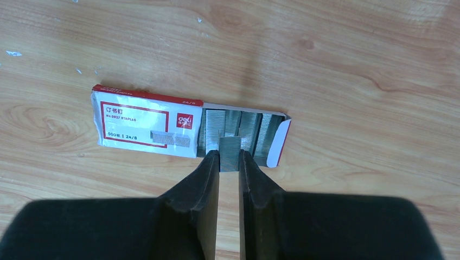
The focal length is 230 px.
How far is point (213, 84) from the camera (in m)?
0.148
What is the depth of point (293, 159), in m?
0.173
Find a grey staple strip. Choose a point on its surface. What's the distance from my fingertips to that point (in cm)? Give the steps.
Where the fingertips would meet: pixel (218, 157), depth: about 14.9 cm
Grey staple strip: pixel (161, 137), depth: about 15.2 cm
Forward = object depth - fingertip depth = 15.2 - 14.9 = 0.3 cm
Right of the fingertips: about -3.7 cm
Down from the fingertips: about -1.2 cm
Total distance = sqrt(forward^2 + right^2 + down^2) = sqrt(0.3^2 + (-3.7)^2 + (-1.2)^2) = 3.9 cm
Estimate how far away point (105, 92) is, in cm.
14.0
